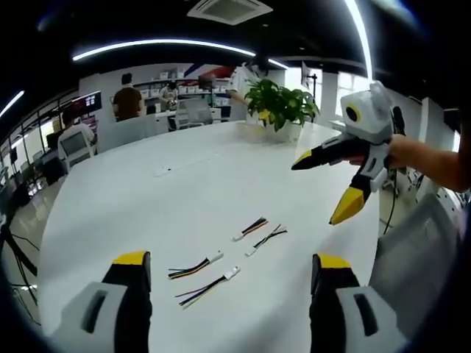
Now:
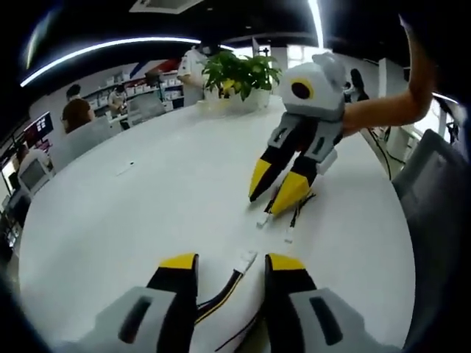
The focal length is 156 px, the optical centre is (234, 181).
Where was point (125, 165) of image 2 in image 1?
[163, 168]
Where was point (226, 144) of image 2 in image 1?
[245, 172]
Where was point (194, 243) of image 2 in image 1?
[193, 236]
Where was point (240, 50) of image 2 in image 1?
[292, 70]
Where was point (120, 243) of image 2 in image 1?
[148, 223]
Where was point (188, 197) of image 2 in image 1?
[201, 207]
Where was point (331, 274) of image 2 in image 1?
[264, 286]
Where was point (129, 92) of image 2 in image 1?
[182, 90]
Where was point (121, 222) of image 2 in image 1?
[152, 211]
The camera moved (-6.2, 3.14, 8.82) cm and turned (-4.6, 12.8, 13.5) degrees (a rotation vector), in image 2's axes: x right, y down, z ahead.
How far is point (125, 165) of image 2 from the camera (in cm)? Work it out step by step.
In image 1: (163, 168)
Lens distortion: too large to triangulate
Depth by eye: about 32.8 cm
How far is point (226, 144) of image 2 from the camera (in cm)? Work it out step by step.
In image 1: (245, 172)
Lens distortion: small
Corrected for the turn = (245, 172) rotated by (4.6, -12.8, -13.5) degrees = (206, 161)
Disparity in x = 206 - 226 = -20 px
Pixels from centre = 206 - 234 = -28 px
Depth = (focal length * move right - pixels from centre * move ahead) / disparity = (156 * (-6.2) - (-28) * 8.82) / (-20) = (-967.2 - (-246.96)) / (-20) = -720.24 / (-20) = 36.0 cm
